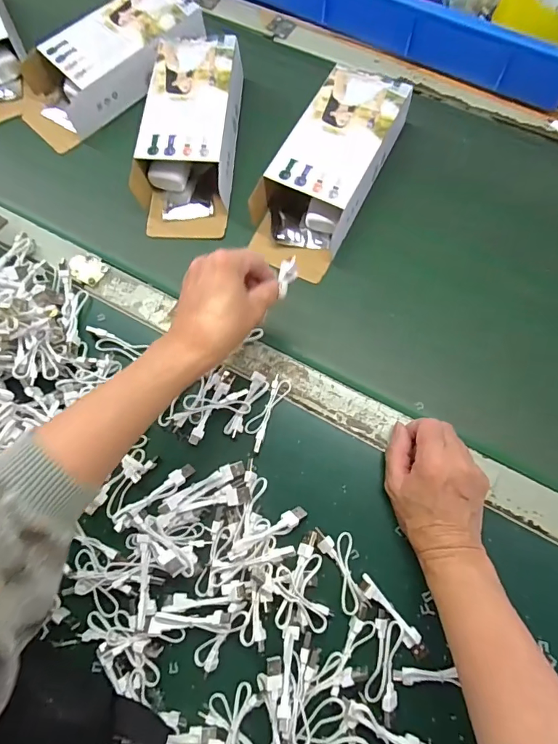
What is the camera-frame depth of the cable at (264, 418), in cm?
42.5
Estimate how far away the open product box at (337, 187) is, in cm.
49.8
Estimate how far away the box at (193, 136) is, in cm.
51.9
